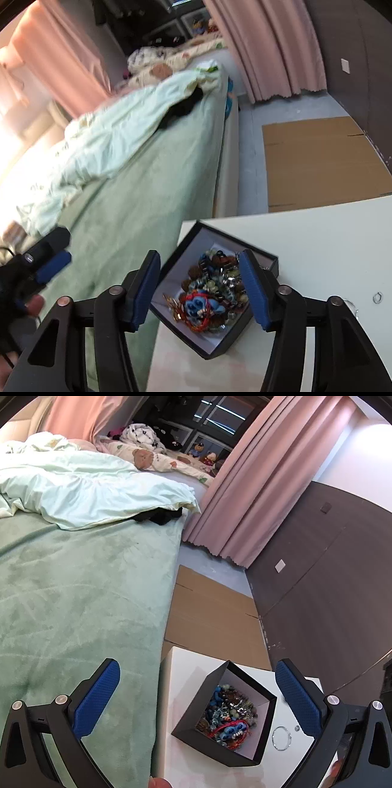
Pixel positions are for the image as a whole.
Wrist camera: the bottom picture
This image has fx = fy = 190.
How far is the dark wall at x=346, y=592 from where the picture was taken in inches? A rough figure will do. Say it as you would aloud. Answer: twenty-nine inches
How far from the camera would you say the surface at x=267, y=557 is in inches? A rough figure will do. Say it as you would aloud. Answer: sixty-one inches
distance camera the surface at x=317, y=571
Measure in inches. A rough figure will do. Say it as you would aloud. Answer: thirty-eight inches
Distance from camera to the surface at x=194, y=594: does it exceed 90 inches? Yes or no? Answer: no
Could you figure out which of the black box at x=267, y=700 and the pale duvet at x=81, y=489 is farther away? Answer: the pale duvet
